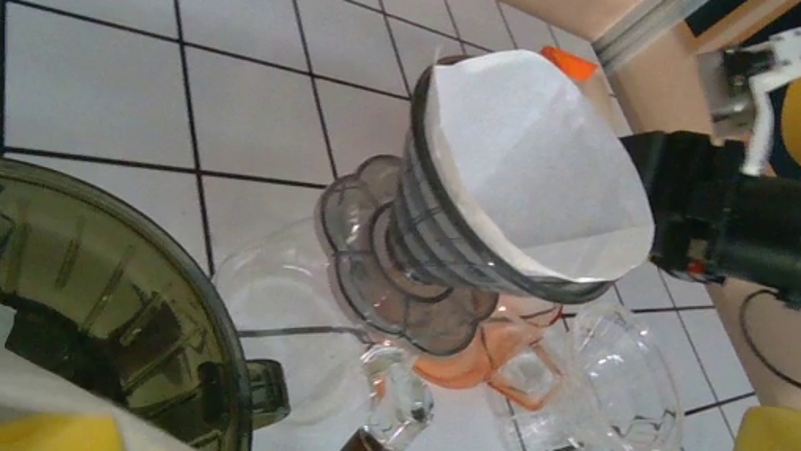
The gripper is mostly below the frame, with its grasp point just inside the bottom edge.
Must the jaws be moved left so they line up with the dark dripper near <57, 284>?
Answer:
yes
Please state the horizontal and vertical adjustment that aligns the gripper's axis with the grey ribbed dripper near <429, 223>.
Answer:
right: 2 millimeters; down: 27 millimeters
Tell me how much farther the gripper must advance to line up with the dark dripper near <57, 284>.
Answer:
53 millimeters
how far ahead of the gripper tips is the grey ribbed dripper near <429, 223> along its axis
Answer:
121 millimeters
